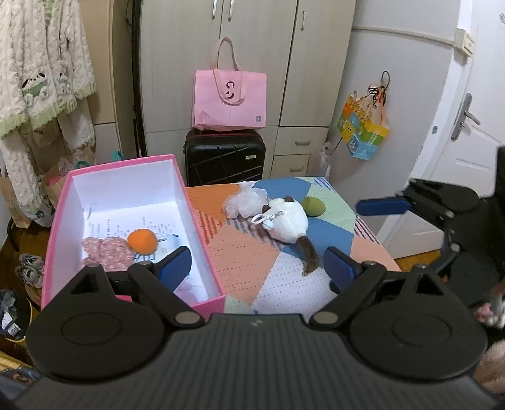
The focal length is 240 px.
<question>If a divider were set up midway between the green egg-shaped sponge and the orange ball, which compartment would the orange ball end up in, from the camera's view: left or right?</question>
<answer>Left</answer>
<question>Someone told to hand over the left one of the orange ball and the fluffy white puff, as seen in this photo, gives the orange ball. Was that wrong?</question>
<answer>No</answer>
